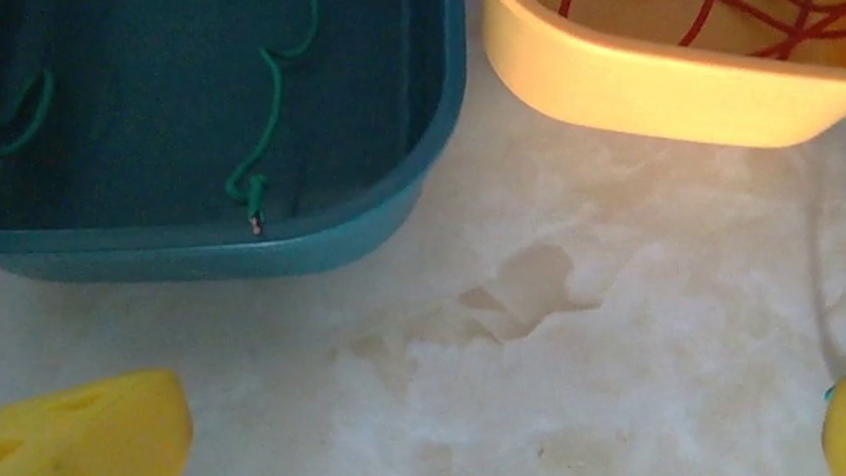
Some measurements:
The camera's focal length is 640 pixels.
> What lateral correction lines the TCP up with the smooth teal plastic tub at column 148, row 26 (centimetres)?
13.1 cm to the left
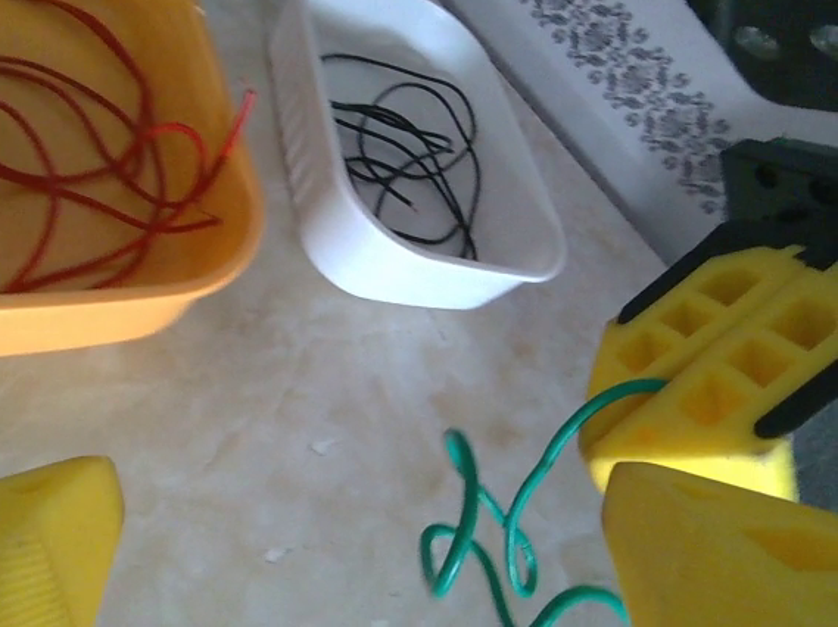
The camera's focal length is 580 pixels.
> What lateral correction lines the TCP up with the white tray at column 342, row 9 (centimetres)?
1.4 cm to the left
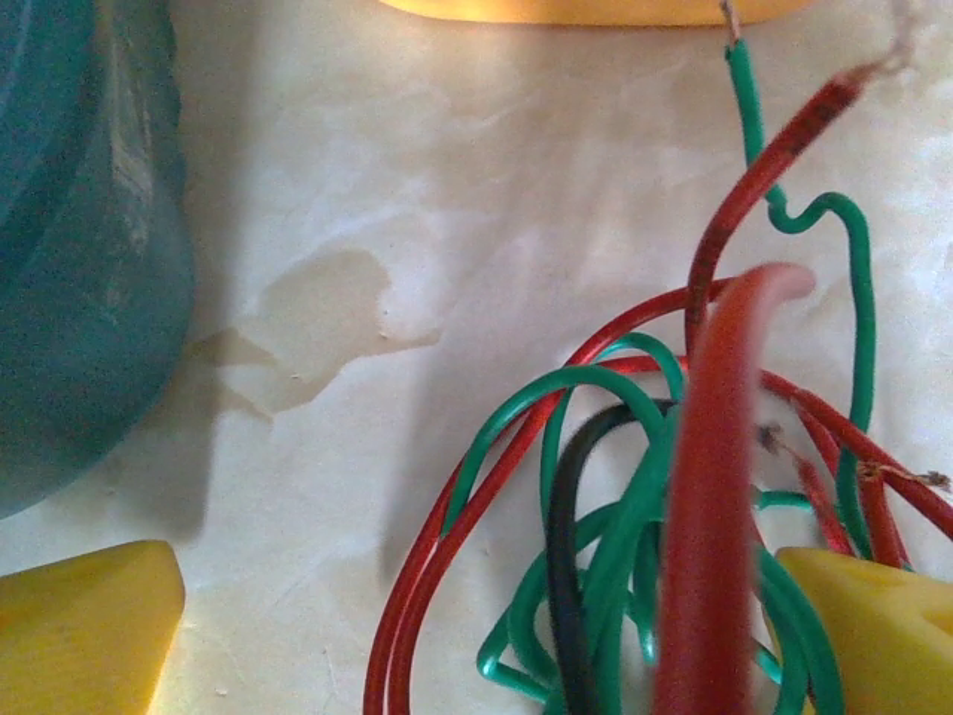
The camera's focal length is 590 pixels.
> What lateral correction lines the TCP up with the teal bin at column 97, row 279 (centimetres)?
4.4 cm to the left
